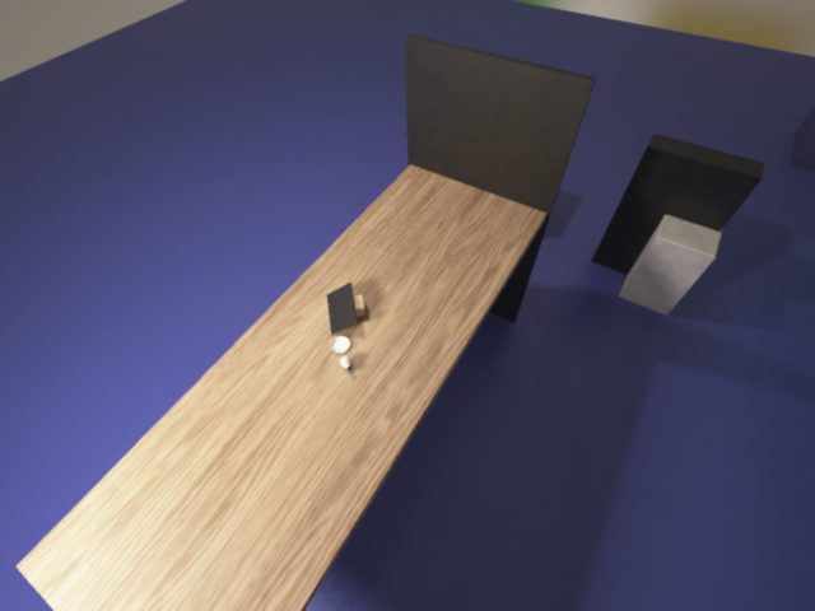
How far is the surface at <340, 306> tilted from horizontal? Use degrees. 27
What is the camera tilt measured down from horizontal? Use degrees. 54
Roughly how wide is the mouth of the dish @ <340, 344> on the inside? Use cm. 5
